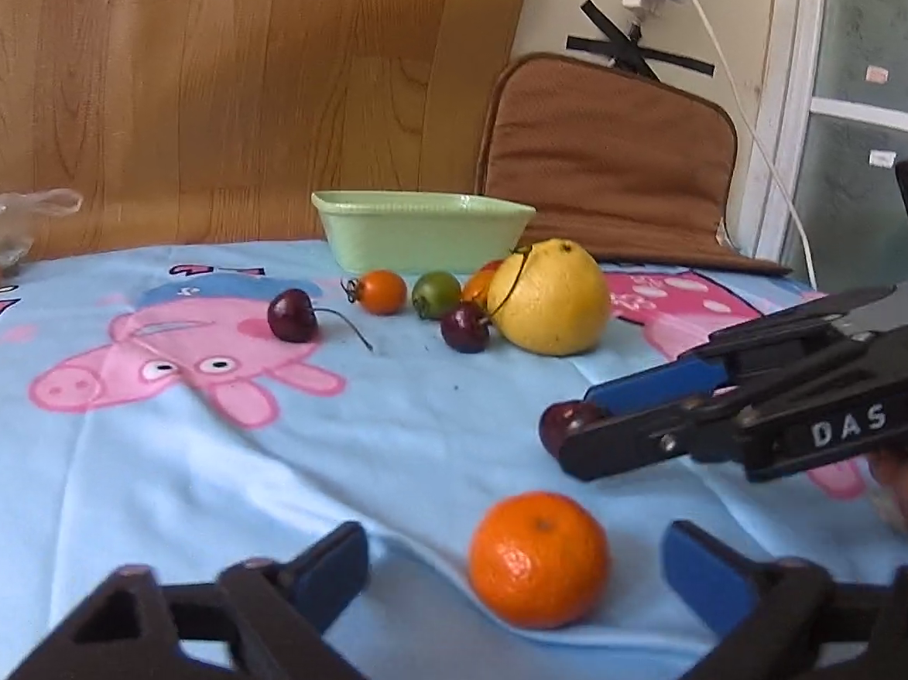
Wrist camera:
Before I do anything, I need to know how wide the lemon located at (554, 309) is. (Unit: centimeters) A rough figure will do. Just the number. 6
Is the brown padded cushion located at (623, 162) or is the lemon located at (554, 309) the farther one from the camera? brown padded cushion
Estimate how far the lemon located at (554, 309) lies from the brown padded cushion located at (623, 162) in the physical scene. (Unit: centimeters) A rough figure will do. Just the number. 48
